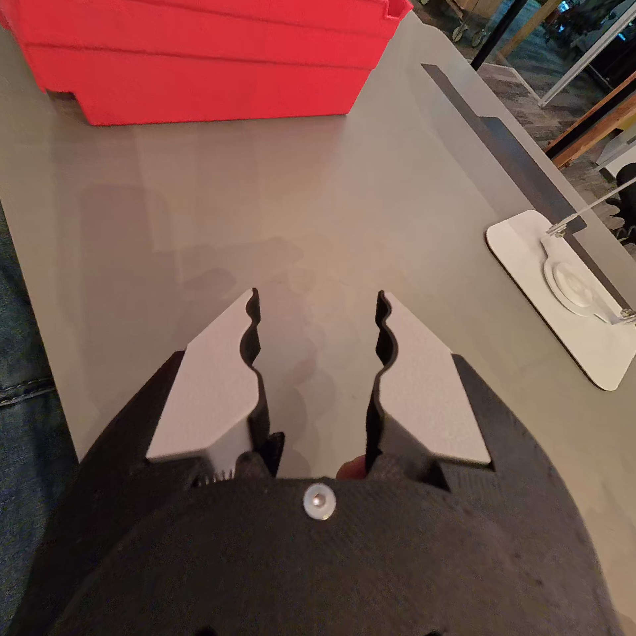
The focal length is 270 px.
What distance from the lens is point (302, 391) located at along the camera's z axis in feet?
0.593

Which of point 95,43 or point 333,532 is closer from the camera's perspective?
point 333,532

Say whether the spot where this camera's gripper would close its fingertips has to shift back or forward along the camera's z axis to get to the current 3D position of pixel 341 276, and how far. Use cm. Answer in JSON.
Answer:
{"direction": "forward", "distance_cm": 7.7}

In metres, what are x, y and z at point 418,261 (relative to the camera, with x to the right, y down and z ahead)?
(0.102, -0.057, 0.271)

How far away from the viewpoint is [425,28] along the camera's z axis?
1.808 feet

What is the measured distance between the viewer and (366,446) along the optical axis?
0.591 feet

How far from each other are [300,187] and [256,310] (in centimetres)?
17.5

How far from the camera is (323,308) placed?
21.1 cm

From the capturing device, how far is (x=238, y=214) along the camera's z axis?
0.218 m

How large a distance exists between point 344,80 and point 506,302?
29.1 cm

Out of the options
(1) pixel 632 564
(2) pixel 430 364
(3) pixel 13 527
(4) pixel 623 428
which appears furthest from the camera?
(4) pixel 623 428

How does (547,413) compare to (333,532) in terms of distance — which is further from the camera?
(547,413)

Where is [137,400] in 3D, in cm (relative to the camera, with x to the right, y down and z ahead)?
(-4.9, 2.3, 7.3)

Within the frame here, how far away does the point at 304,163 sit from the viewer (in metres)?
0.269

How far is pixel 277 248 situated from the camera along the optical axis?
8.58 inches

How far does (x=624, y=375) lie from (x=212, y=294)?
467 millimetres

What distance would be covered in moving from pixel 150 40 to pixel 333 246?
0.590 ft

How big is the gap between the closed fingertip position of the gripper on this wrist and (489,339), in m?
0.204

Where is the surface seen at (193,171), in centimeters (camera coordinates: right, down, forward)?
(-10.1, -11.9, 21.8)

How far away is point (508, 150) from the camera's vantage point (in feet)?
1.498

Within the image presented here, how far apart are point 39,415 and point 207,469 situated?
18.1cm

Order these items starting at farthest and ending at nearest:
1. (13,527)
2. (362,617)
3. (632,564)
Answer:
(632,564), (13,527), (362,617)

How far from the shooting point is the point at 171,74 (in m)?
0.194

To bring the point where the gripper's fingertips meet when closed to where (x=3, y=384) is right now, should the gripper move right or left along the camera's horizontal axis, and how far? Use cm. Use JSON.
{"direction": "left", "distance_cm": 18.9}

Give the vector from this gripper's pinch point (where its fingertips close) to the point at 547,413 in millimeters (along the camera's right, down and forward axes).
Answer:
(215, 105, 98)

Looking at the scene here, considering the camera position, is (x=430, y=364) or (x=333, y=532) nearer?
(x=333, y=532)

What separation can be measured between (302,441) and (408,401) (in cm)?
11.5
